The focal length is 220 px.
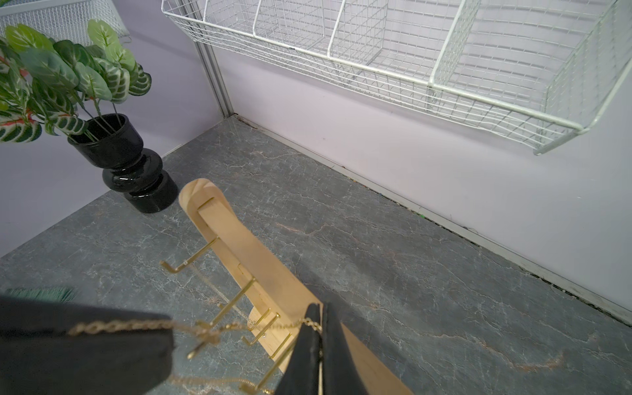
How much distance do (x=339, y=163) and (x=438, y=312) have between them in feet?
1.17

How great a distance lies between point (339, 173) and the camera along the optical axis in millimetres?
550

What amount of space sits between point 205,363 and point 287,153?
1.449 feet

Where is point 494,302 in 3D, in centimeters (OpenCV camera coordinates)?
(28.9, 16.9, 36.1)

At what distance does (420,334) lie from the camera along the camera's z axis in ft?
1.11

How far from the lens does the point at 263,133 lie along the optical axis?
2.163 ft

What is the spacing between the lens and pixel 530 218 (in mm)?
362

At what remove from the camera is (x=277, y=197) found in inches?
20.08

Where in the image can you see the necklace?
(297, 322)

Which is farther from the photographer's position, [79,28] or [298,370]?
[79,28]

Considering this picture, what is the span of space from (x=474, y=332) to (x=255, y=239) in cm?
38.1

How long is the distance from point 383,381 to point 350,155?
462 millimetres

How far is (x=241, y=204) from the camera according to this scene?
501 millimetres

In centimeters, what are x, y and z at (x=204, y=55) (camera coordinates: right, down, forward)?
(-32.1, -36.1, 62.9)

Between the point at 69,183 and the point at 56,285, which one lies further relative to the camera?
the point at 69,183

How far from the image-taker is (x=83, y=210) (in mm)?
505

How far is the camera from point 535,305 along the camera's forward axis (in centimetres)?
35.7

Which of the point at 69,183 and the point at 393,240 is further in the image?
the point at 69,183
